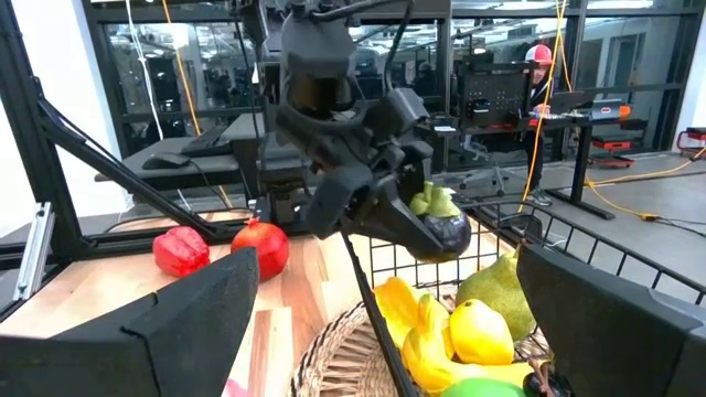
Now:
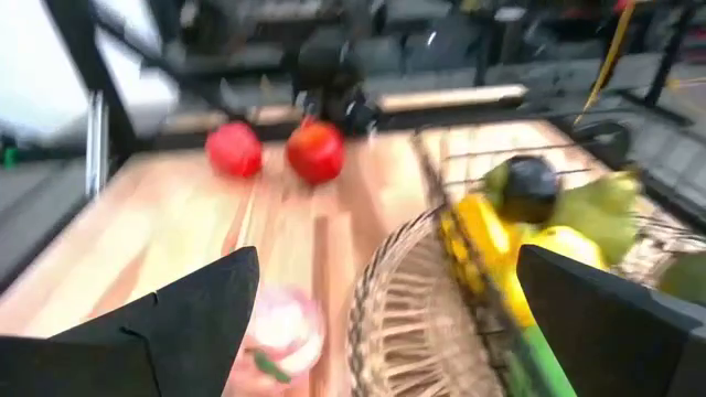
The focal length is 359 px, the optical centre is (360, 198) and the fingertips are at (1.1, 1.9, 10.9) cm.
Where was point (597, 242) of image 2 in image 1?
[503, 316]
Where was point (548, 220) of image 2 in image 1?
[465, 295]
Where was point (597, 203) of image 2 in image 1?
[500, 279]
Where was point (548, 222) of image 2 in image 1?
[465, 296]
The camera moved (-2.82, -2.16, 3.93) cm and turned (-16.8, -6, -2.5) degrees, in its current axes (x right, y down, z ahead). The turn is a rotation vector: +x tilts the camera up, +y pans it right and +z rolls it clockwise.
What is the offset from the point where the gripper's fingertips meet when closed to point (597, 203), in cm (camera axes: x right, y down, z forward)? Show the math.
In image 1: (500, 279)
Lens distortion: small
Corrected for the turn = (500, 279) rotated by (16.8, 6, 2.5) degrees = (540, 181)
Disparity in x = 540 - 597 = -57 px
Pixels from centre = 540 - 360 = 180 px
Depth = (focal length * move right - pixels from centre * move ahead) / disparity = (359 * (-2.82) - 180 * 3.93) / (-57) = (-1012.38 - 707.4) / (-57) = -1719.78 / (-57) = 30.2 cm
Right of the camera ≈ 20.2 cm
Down from the camera ≈ 0.5 cm
From the fingertips = (right, down, depth) - fingertips = (20.2, 0.5, 30.2) - (1.1, 1.9, 10.9) = (19.1, -1.4, 19.3) cm
Would the fingertips close on that exact spot? no
